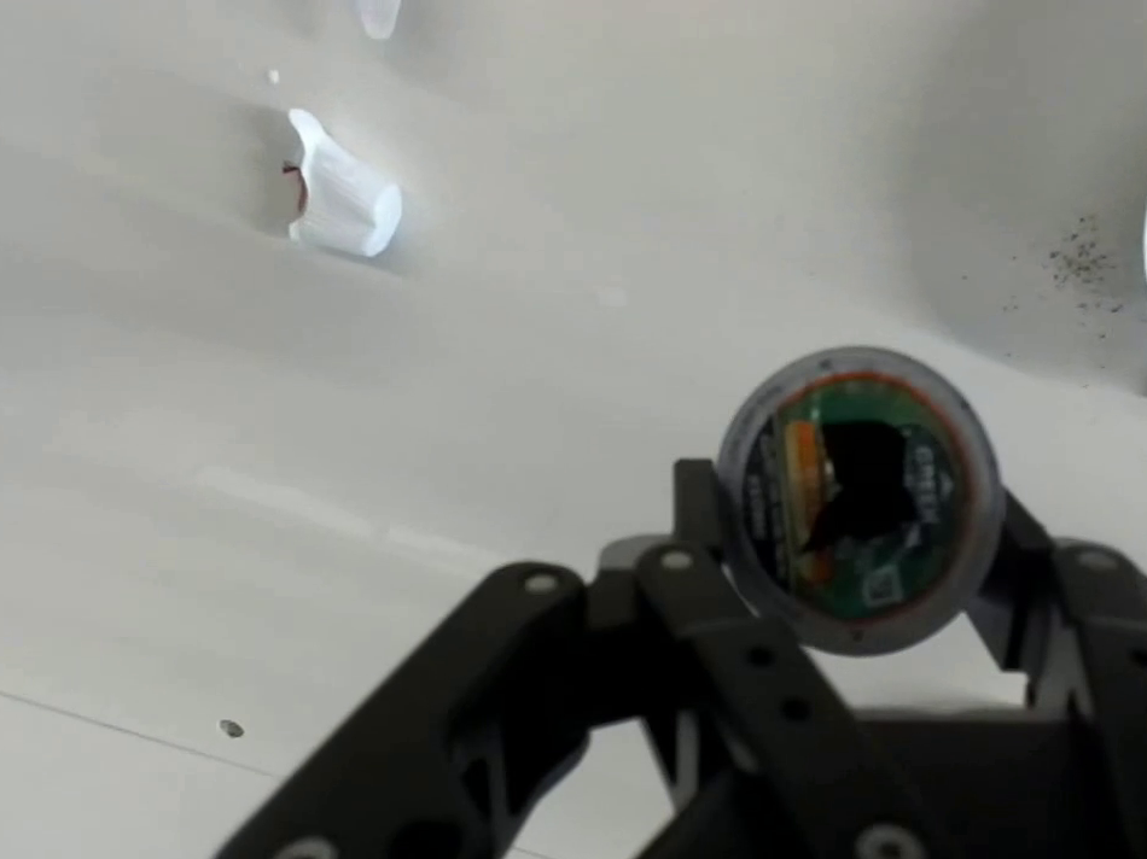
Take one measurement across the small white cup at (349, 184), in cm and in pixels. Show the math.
Actual size ≈ 3.0 cm
Opposite edges: (302, 183), (396, 185)
Size in pixels = √((396 - 302)² + (185 - 183)²) = 94 px
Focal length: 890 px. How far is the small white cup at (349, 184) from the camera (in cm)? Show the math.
Distance from the camera = focal length · actual size / size in pixels = 890 · 3.0 / 94 = 28.4 cm
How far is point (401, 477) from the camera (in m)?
0.381
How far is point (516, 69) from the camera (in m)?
0.288
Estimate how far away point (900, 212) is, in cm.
30.2
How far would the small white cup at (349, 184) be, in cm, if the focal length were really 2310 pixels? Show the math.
Distance from the camera = focal length · actual size / size in pixels = 2310 · 3.0 / 94 = 73.7 cm
